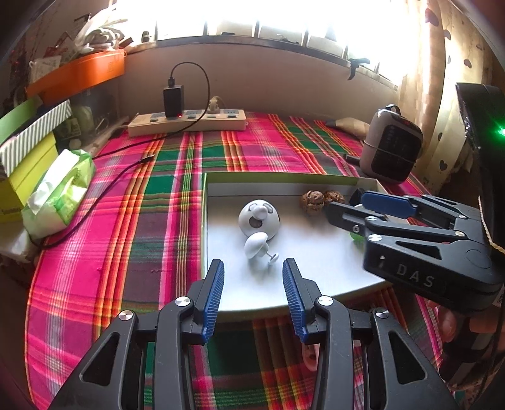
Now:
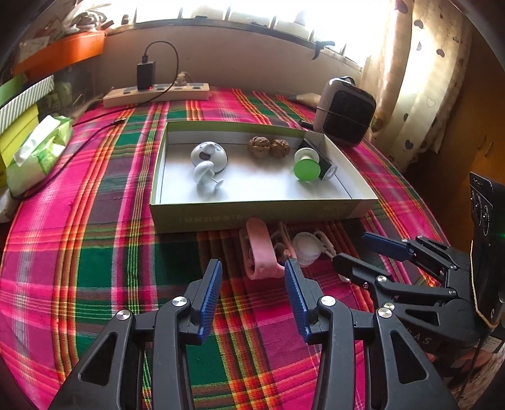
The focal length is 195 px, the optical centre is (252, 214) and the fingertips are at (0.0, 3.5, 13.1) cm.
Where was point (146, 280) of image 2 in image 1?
[200, 372]
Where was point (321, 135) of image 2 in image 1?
[373, 181]
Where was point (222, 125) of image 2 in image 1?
[270, 175]
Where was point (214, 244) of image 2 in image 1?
[271, 333]
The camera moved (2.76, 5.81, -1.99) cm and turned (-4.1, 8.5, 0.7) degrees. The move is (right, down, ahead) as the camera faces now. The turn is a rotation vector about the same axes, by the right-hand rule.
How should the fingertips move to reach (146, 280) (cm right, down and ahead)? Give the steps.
Same point in image 1: (200, 372)
Lens distortion: too large to triangulate
Depth by eye ≈ 12.6 cm
Right of the camera ≈ -8.0 cm
Down from the camera ≈ 5.0 cm
From the fingertips = (right, down, depth) - fingertips = (-8.0, 5.0, 12.6) - (0.0, 3.5, 13.1) = (-8.0, 1.5, -0.5) cm
Would closing now pinch that exact spot? no
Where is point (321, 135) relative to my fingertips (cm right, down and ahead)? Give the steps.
Same point in image 1: (373, 181)
Lens distortion: too large to triangulate
Depth by eye ≈ 28.4 cm
Right of the camera ≈ 11.3 cm
Down from the camera ≈ -12.8 cm
From the fingertips = (right, down, depth) - fingertips = (11.3, -12.8, 28.4) - (0.0, 3.5, 13.1) = (11.3, -16.3, 15.3) cm
Would closing now pinch that exact spot? no
